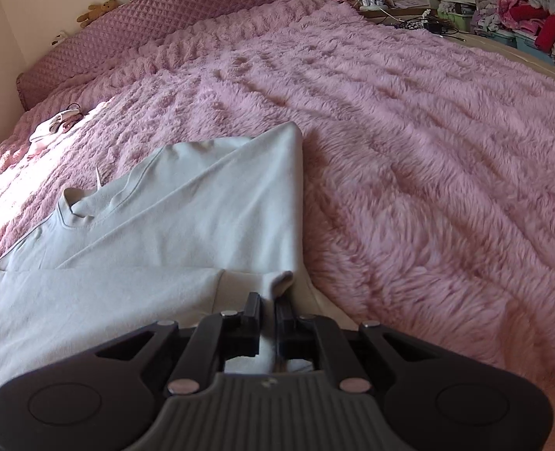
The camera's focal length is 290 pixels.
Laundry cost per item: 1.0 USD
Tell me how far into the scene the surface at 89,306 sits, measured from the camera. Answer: 164 millimetres
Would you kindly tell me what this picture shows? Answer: A black gripper is holding a pale piece of folded fabric over a bed with a fluffy pink cover.
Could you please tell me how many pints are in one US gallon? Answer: There are eight pints in one US gallon.
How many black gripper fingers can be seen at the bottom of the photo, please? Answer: Two gripper fingers
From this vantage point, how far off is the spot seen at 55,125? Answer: 927 millimetres
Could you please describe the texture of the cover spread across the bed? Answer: It looks soft and fluffy, with wavy ridges all over.
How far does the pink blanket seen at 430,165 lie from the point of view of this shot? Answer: 204 millimetres
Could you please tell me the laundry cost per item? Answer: The laundry cost per item is 1.0 USD.
